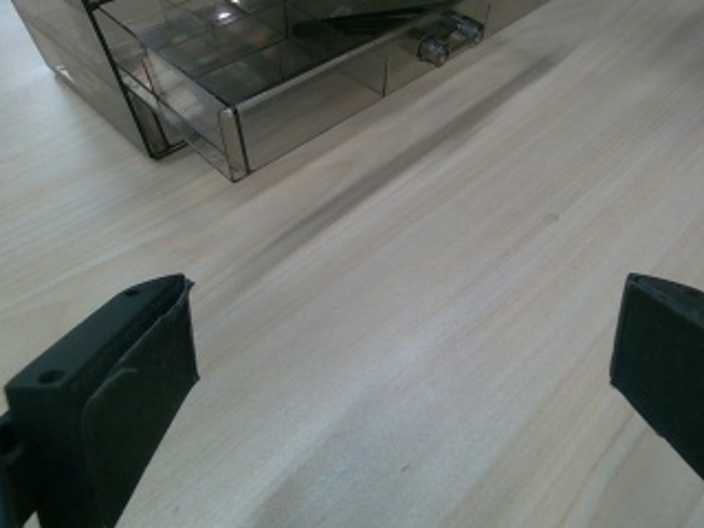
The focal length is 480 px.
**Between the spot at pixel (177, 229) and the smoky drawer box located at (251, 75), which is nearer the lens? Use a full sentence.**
Depth-wise, of the smoky drawer box located at (251, 75) and the spot at pixel (177, 229), the nearer is the spot at pixel (177, 229).

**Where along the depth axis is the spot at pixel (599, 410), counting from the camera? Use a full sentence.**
The range from the camera to the spot at pixel (599, 410) is 0.145 m.

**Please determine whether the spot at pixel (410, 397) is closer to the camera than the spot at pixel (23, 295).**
yep

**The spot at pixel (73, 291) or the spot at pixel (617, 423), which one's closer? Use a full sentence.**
Looking at the spot at pixel (617, 423) and the spot at pixel (73, 291), the camera sits closer to the spot at pixel (617, 423).

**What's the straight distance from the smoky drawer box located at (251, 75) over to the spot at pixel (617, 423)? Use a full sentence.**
The 3D distance between the smoky drawer box located at (251, 75) and the spot at pixel (617, 423) comes to 0.214 m.

